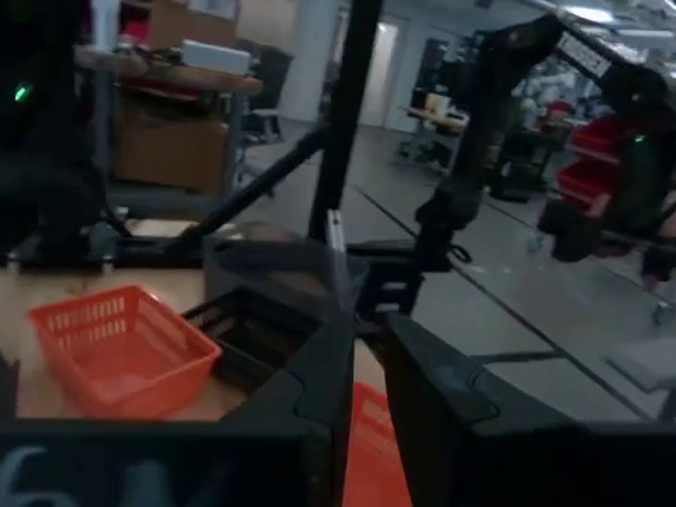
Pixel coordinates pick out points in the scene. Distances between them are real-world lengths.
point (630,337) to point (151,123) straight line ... 10 ft
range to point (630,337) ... 10 ft
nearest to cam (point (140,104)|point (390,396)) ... Point (390,396)
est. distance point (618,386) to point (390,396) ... 9 ft
